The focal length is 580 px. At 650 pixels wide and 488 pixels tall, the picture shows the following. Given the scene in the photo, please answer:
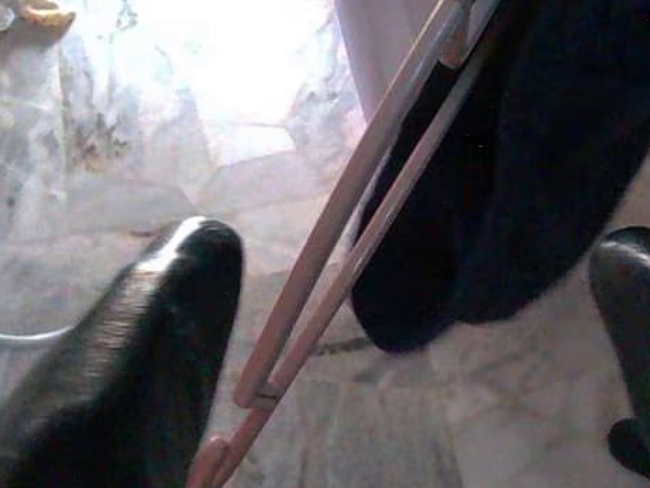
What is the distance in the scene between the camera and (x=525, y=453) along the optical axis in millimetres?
744

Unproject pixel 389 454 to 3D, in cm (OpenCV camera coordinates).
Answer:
(8.9, 28.8, 77.8)

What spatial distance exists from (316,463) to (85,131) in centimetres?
85.6

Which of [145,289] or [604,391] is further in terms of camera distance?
[604,391]

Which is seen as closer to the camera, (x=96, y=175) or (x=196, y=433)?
(x=196, y=433)

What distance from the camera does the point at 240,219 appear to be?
103.1cm

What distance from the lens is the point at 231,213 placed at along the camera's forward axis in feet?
3.415

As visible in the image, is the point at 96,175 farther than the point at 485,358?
Yes

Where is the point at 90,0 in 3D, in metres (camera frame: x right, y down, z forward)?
(-0.605, -0.632, 1.507)

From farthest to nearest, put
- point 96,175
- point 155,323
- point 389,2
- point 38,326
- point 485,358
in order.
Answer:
point 96,175
point 38,326
point 485,358
point 389,2
point 155,323

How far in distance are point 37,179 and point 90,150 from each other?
0.385 ft

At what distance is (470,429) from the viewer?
77.3cm

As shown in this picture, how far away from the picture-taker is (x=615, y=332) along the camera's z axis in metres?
0.091

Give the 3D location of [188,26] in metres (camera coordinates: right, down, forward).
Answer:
(-0.325, -0.519, 1.371)

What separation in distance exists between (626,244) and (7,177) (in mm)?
1330

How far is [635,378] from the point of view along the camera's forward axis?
0.275 ft

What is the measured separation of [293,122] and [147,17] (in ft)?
1.868

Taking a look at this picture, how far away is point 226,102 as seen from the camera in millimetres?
1202

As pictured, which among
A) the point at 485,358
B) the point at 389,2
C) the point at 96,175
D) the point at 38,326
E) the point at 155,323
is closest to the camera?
the point at 155,323

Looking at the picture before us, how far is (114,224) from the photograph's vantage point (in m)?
1.082

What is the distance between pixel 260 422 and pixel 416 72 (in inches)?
4.48

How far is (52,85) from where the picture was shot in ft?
4.429

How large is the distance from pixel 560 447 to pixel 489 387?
12.0 cm
